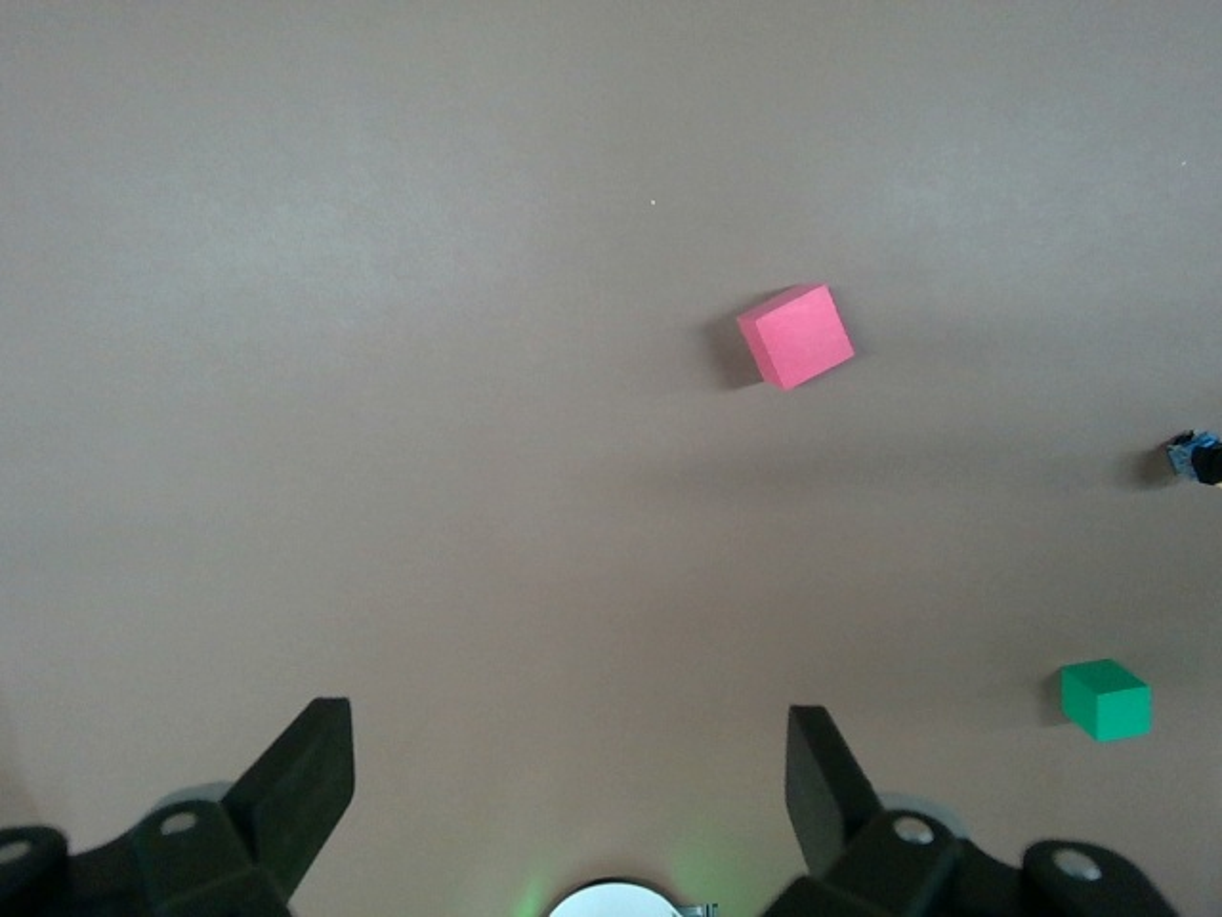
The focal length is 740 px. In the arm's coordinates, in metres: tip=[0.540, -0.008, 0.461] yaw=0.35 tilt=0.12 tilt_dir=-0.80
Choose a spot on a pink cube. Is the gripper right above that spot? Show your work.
Pink cube: pixel (795, 333)
Spot straight below the gripper: (577, 434)
Gap right in the picture: about 0.165 m
Gap up in the picture: about 0.080 m
Picture right, in the arm's axes = (cos(yaw), sin(yaw)) = (cos(0.35), sin(0.35)) = (0.939, 0.343)
Picture up, in the arm's axes = (-sin(yaw), cos(yaw)) = (-0.343, 0.939)
Move = gap right * picture right + gap up * picture up = 0.165 * (0.939, 0.343) + 0.080 * (-0.343, 0.939) = (0.127, 0.132) m
Goal = tip + move = (0.540, -0.008) + (0.127, 0.132) = (0.667, 0.124) m
Distance to move = sqrt(0.127^2 + 0.132^2) = 0.183 m
Lined up (within 0.02 m)? 0.183 >= 0.02, so no
